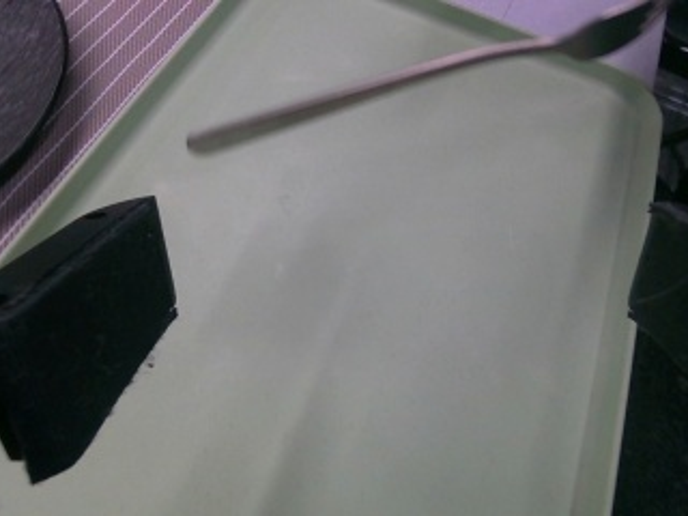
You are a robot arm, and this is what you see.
The straight-line distance between the utensil located at 388,82 and the tray located at 398,267 is 11.7cm.
The utensil located at 388,82 appears at a camera distance of 27.2cm.
The distance from the camera to pixel 383,377 is 20.1cm.
The distance from the camera to the tray located at 398,267 is 22.3cm.
Relative to the camera, pixel 211,33 sits at a depth of 27.3cm.
Relative to the camera, pixel 484,84 sits at a depth of 27.7cm.
